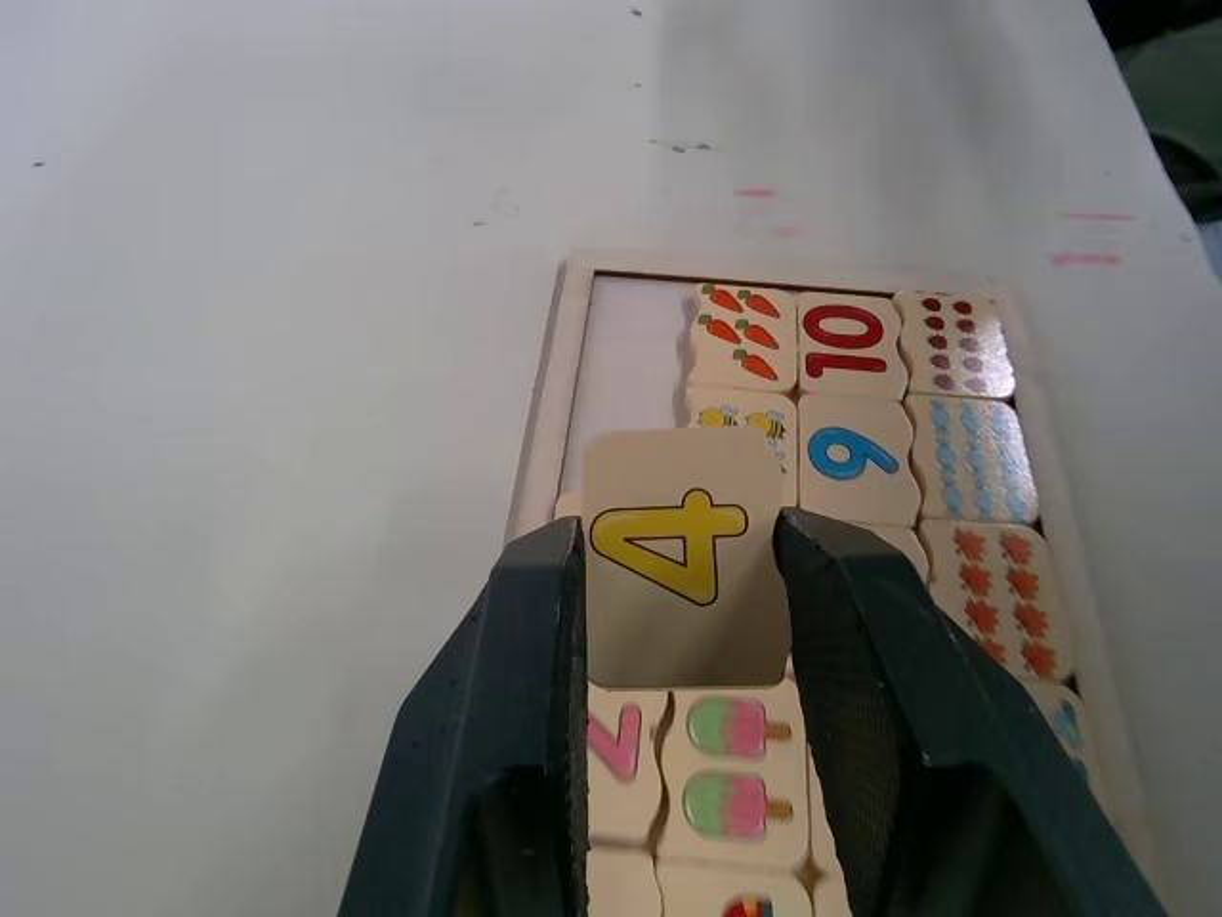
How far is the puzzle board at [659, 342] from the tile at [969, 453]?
Roughly 8.3 centimeters.
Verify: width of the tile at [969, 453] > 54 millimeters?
No.
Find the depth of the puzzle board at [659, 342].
Roughly 20.3 centimeters.
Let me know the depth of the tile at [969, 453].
Roughly 18.2 centimeters.
